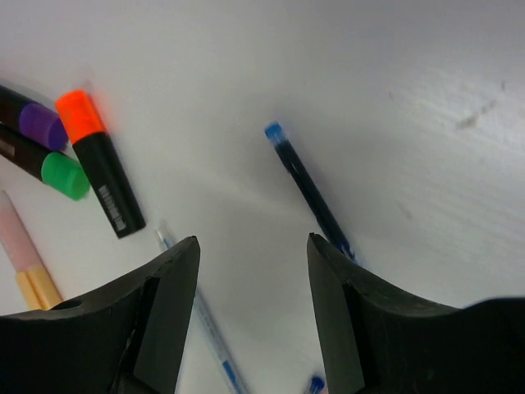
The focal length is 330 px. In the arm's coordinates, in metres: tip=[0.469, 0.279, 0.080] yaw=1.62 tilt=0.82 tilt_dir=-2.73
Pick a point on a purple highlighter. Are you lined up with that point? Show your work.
Purple highlighter: at (33, 123)
Where the gripper would land, going straight down: (283, 222)
Error right in the picture ≈ -0.184 m
Error up in the picture ≈ 0.065 m
Picture right, in the arm's axes = (cos(yaw), sin(yaw)) = (cos(1.62), sin(1.62)) = (-0.049, 0.999)
Picture up, in the arm's axes = (-sin(yaw), cos(yaw)) = (-0.999, -0.049)
Move = error right * picture right + error up * picture up = -0.184 * (-0.049, 0.999) + 0.065 * (-0.999, -0.049) = (-0.056, -0.187) m
New position = tip + move = (0.469, 0.279) + (-0.056, -0.187) = (0.413, 0.092) m
Length of the move = sqrt((-0.056)^2 + (-0.187)^2) = 0.195 m
Lined up (within 0.02 m)? 0.195 >= 0.02, so no
